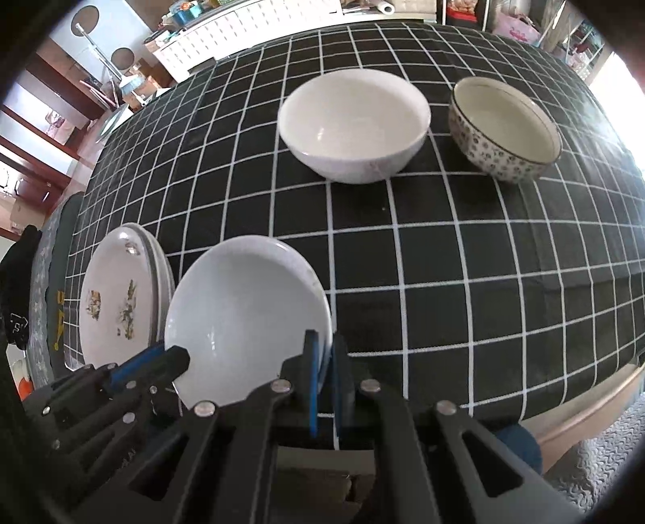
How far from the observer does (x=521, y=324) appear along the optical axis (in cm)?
14.6

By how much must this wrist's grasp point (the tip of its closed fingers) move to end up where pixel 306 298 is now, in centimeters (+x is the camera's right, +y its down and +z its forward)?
(-1.1, -2.2, 1.4)

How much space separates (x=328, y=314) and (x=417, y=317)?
8.2cm

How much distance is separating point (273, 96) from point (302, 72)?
59 millimetres

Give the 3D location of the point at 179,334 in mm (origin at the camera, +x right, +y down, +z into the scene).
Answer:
(-100, 43, 148)

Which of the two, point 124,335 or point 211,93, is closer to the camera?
point 124,335

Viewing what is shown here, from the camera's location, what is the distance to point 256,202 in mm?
217

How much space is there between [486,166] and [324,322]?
16.8cm

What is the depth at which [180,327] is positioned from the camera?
150 millimetres

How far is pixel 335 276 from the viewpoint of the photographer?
187mm

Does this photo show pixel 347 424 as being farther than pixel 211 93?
No

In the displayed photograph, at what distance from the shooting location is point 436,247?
0.574ft

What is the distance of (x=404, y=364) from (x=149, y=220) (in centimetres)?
32.3

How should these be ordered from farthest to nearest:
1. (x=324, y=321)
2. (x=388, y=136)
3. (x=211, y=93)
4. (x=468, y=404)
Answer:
1. (x=211, y=93)
2. (x=388, y=136)
3. (x=468, y=404)
4. (x=324, y=321)

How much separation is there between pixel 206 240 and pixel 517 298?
0.931 ft

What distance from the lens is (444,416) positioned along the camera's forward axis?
6.0 centimetres

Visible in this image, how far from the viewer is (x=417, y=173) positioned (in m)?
0.19

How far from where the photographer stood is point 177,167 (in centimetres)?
26.0

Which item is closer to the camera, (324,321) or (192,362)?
(324,321)

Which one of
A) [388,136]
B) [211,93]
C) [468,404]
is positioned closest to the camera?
[468,404]

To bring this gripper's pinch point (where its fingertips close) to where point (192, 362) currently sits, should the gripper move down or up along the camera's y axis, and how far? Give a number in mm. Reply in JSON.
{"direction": "down", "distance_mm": 24}

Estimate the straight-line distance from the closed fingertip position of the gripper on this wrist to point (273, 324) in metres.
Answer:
0.05

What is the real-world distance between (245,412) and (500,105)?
0.29m

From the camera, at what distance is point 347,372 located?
0.09 meters

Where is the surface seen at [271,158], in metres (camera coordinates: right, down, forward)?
(-0.052, -0.116, 0.225)

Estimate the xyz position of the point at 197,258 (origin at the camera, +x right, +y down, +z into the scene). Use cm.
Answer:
(-12.4, -1.5, 22.0)

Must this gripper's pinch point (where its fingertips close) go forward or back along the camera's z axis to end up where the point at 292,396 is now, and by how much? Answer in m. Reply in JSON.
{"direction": "back", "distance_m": 0.052}
